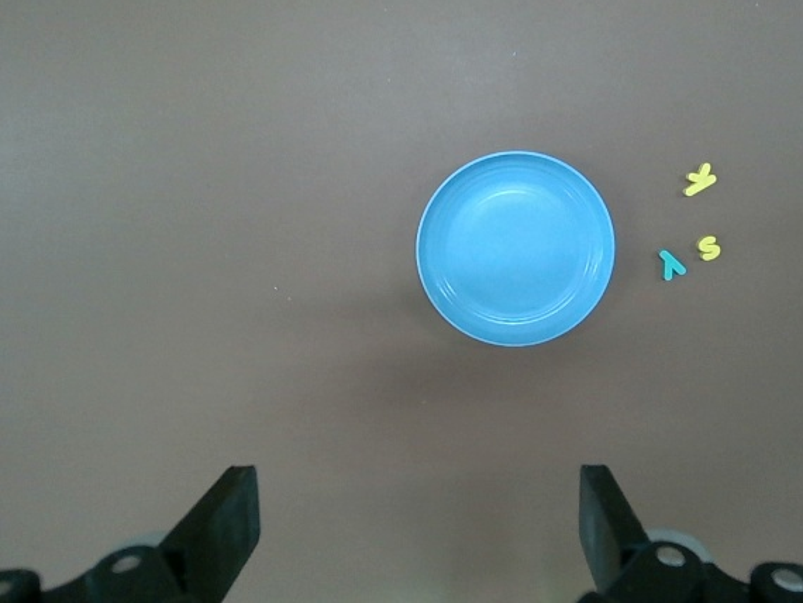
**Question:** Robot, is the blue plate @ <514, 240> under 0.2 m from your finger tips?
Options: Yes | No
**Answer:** No

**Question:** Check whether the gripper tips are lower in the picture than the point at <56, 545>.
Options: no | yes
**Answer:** no

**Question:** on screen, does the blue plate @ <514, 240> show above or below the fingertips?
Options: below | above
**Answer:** above

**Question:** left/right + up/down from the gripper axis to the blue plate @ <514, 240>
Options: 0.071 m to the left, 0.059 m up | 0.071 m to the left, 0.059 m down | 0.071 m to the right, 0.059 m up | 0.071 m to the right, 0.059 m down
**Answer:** 0.071 m to the right, 0.059 m up

